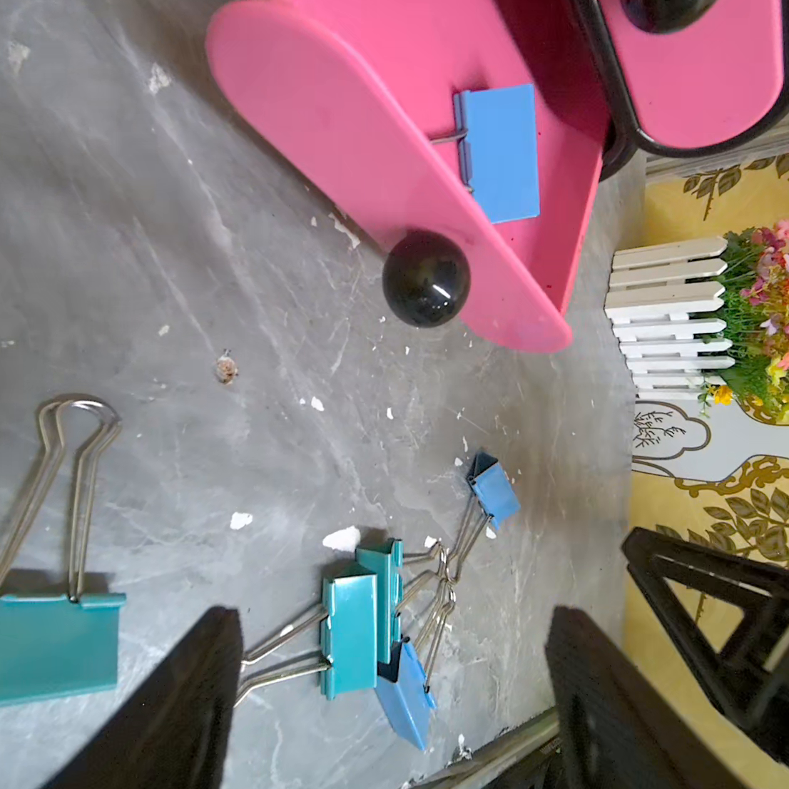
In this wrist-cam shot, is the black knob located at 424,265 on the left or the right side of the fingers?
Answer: Right, that's it.
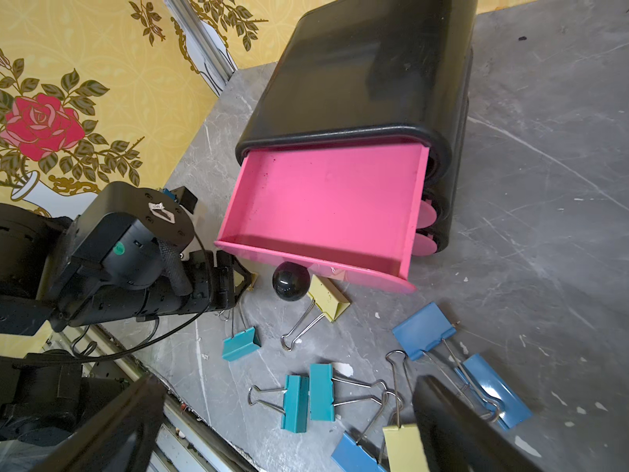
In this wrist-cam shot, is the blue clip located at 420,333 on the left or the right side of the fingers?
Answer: Right, that's it.
